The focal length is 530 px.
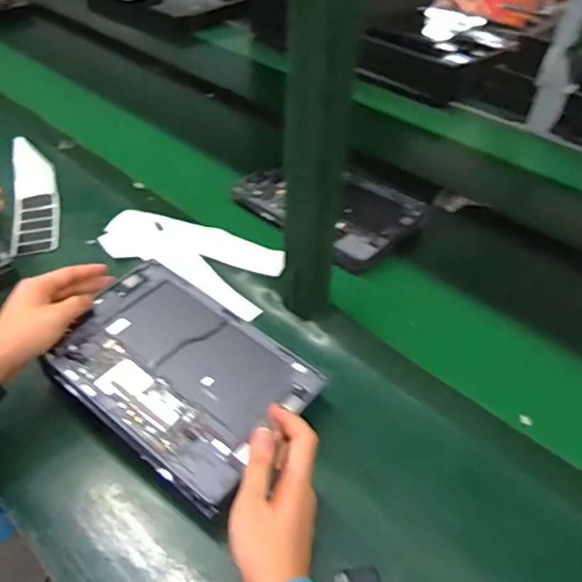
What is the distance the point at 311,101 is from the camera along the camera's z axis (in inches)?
18.02

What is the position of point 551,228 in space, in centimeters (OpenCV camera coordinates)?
(46.7, -11.3, 95.2)

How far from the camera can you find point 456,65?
1.097 m

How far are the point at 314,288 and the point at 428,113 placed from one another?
668mm

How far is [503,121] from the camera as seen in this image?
1.066 metres

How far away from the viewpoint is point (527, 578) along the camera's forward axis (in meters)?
0.443

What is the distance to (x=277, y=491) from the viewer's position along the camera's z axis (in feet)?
1.248

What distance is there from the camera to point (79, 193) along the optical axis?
2.662 feet

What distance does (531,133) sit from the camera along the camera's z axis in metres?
1.033

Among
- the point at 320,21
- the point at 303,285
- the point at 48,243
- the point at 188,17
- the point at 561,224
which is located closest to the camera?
the point at 320,21

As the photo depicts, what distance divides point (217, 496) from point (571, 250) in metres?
0.785

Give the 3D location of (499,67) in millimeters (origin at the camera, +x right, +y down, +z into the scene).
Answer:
(419, -449, 1067)

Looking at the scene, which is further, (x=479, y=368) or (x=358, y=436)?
(x=479, y=368)

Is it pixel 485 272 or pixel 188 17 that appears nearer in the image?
pixel 485 272

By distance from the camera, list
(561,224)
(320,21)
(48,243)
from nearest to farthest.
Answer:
(320,21) < (48,243) < (561,224)

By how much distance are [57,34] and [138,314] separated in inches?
47.04

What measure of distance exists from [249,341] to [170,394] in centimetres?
9.9

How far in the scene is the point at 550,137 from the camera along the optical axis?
102.0 cm

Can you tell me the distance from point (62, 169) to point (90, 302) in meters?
0.394

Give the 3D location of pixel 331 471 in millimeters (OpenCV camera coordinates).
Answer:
(37, 165, 483)

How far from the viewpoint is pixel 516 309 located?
38.51 inches

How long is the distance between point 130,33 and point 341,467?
4.687ft

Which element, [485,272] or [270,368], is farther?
[485,272]
